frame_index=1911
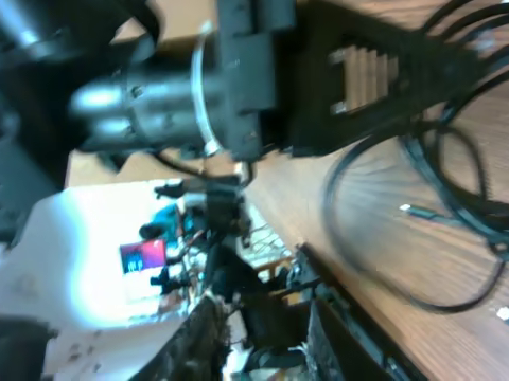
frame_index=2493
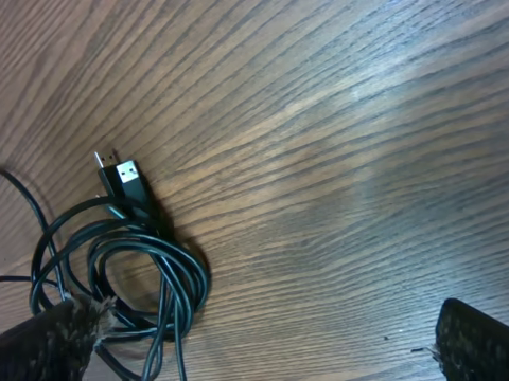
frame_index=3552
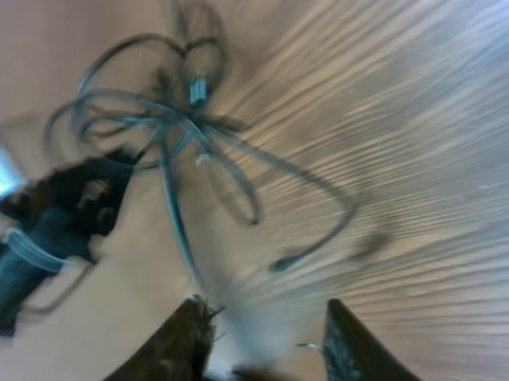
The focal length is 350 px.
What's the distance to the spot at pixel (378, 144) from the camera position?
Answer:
It's 21.6 centimetres away.
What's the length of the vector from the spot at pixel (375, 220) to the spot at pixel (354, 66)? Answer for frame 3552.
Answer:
Roughly 10.9 centimetres.
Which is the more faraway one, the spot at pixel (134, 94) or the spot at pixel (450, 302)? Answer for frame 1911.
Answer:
The farther one is the spot at pixel (450, 302).
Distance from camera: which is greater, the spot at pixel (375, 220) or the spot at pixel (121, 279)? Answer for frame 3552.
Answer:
The spot at pixel (121, 279) is the more distant one.
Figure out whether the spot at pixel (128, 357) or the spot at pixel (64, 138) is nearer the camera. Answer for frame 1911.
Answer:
The spot at pixel (64, 138) is nearer the lens.
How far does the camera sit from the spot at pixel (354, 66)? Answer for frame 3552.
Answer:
That's 20.4 centimetres.
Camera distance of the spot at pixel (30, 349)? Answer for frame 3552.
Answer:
Roughly 89.9 centimetres from the viewpoint.
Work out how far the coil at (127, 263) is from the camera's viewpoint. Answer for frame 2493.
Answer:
27.5 centimetres or so.
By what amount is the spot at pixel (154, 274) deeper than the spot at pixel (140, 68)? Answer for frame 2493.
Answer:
Depth difference is 4.8 centimetres.
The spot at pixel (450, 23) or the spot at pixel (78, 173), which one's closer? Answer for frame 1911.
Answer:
The spot at pixel (450, 23) is nearer the lens.
